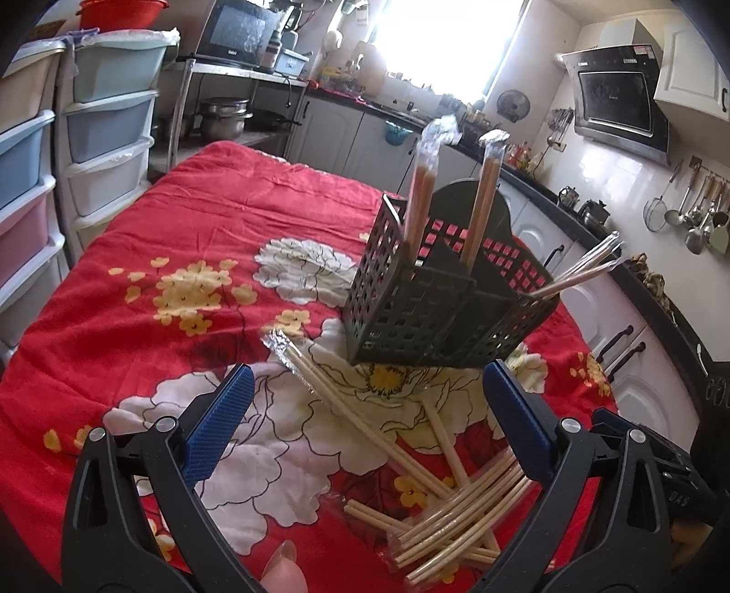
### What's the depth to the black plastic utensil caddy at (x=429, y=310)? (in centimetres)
roughly 19.9 cm

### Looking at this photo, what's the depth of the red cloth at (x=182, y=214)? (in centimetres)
roughly 28.4 cm

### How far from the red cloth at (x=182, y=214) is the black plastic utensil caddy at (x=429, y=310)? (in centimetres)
roughly 30.3 cm

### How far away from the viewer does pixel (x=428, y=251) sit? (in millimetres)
roughly 242 mm

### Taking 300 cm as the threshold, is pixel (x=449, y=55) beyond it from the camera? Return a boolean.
false

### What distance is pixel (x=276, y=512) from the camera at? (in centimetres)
roughly 11.8 cm

